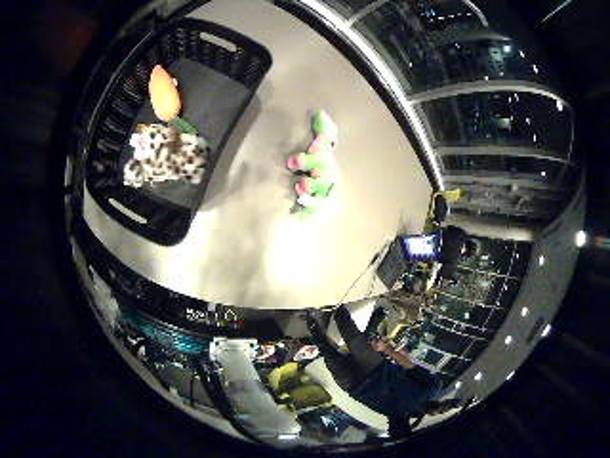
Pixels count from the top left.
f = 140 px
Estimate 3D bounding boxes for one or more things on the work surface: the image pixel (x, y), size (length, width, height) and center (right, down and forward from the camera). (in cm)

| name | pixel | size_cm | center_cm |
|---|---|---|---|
| green and pink plush toy | [317, 166] | [24.4, 12.5, 7.2] | [2.4, -17.7, 33.7] |

